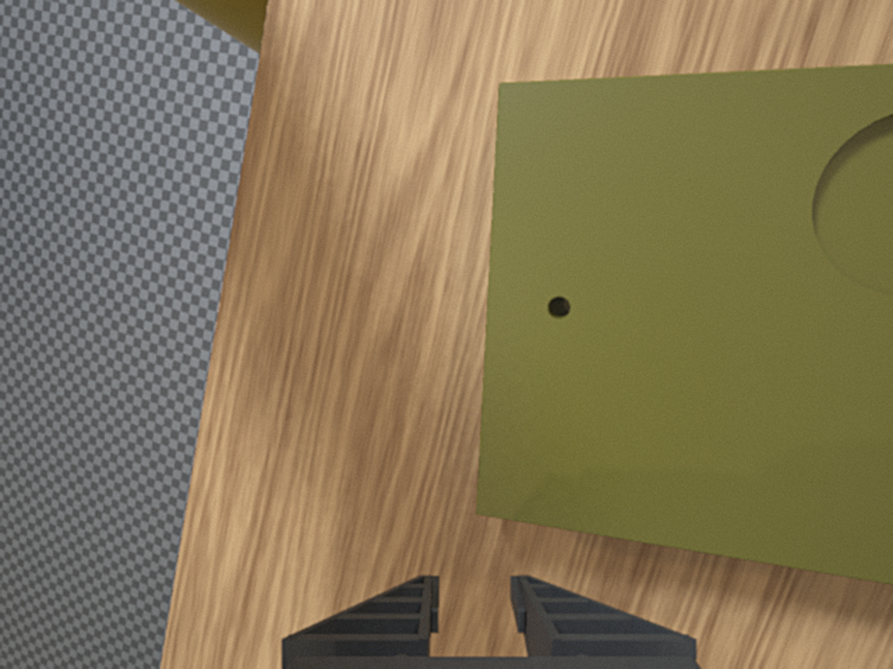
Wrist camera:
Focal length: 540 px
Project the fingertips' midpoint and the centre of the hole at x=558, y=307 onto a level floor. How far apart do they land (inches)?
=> 3.1
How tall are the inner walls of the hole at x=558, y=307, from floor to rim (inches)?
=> 0.4
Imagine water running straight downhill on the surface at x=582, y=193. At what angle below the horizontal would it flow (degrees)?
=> 0
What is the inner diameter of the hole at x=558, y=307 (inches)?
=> 0.3
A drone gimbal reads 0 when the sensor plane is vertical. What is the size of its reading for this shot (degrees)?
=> 73
